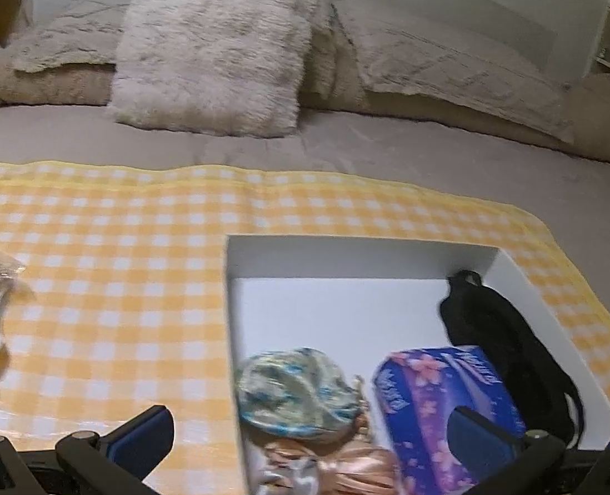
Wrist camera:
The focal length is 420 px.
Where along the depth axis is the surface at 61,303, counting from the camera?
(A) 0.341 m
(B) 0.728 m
A
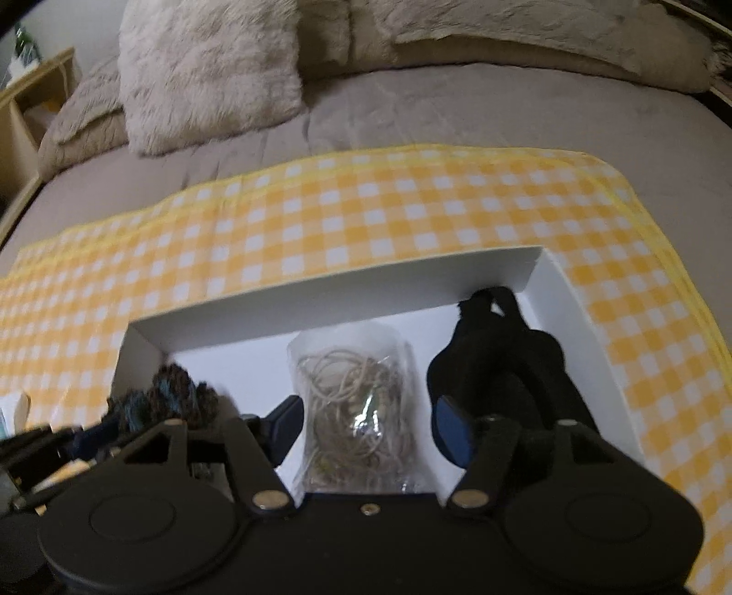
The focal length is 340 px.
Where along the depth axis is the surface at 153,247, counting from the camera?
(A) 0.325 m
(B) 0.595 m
A
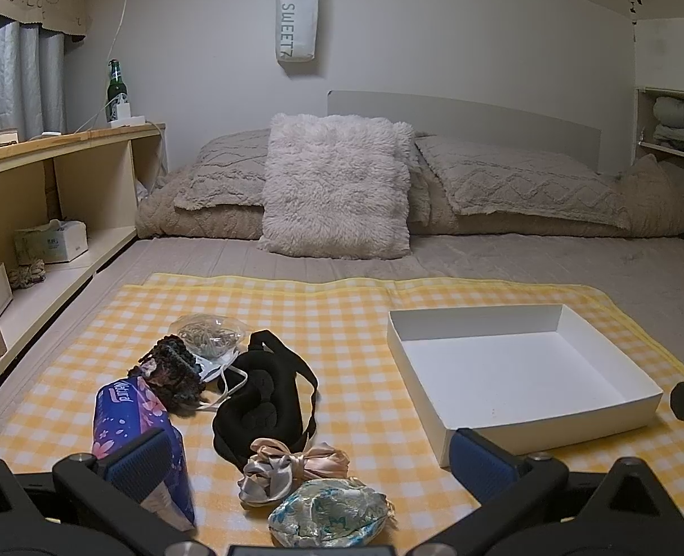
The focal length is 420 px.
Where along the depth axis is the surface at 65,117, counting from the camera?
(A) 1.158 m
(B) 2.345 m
A
